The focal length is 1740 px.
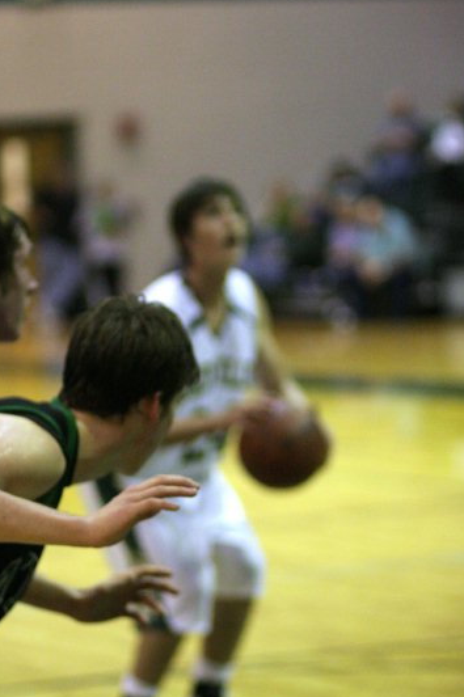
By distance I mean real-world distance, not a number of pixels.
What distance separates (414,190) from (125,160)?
4200 mm

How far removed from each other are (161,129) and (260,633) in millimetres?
16854

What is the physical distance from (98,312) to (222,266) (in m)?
2.15

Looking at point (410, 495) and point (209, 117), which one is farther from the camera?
point (209, 117)

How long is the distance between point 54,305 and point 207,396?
16915 mm

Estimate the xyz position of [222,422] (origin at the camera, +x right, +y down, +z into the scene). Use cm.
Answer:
(-3, 20, 479)

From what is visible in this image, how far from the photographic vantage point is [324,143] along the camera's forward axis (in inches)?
939

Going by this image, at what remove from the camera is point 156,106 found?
22.8m

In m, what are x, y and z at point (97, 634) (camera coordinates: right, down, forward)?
(-0.51, 1.09, 6.62)

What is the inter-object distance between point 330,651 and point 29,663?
107 cm

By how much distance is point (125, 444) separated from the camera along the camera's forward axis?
3.16 meters

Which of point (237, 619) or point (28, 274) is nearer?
point (28, 274)

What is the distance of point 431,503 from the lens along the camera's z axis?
9236mm

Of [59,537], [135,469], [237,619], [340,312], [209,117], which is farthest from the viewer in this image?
[209,117]

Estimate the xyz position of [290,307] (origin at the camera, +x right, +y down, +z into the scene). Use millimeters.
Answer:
(680, -481, 20308)

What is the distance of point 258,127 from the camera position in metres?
23.5

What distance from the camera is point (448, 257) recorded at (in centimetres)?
1988

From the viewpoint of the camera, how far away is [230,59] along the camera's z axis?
23.1 metres

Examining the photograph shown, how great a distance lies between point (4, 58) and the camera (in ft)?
71.4

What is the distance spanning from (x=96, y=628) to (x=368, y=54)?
18.1 m

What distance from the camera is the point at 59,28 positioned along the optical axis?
22.0 meters

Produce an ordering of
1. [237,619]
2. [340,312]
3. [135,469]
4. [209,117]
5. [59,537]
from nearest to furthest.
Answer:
[59,537] < [135,469] < [237,619] < [340,312] < [209,117]

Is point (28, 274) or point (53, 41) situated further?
point (53, 41)
